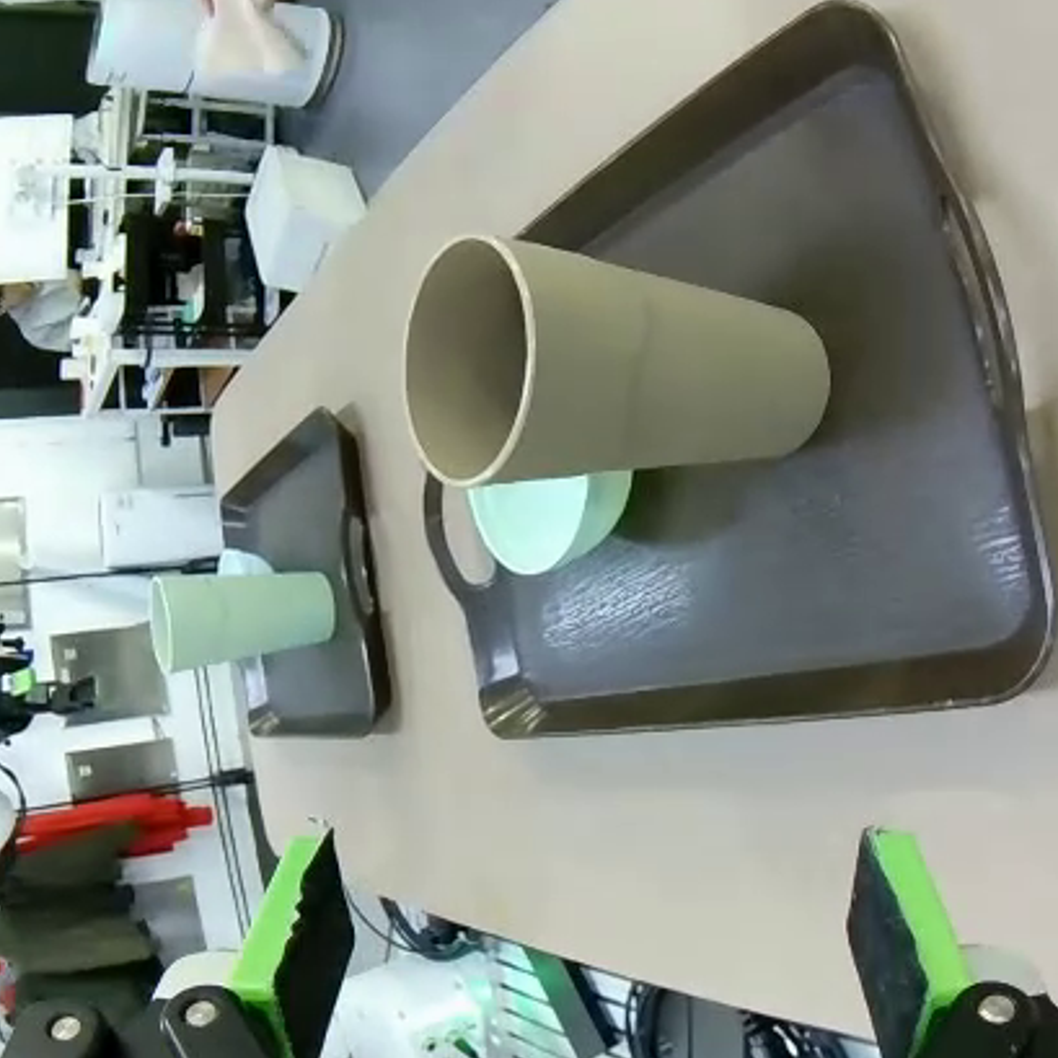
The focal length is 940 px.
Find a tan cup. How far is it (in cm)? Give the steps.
Location: (614, 373)
Opposite edges: (616, 265), (616, 472)
Apparent size = 472 − 265 = 207 px
True size ≈ 7.1 cm
Distance = focal length × true size ÷ apparent size = 940 × 7.1 ÷ 207 = 32.2 cm
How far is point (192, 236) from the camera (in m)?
2.960
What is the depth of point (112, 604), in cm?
404.5
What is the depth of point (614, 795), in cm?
53.1
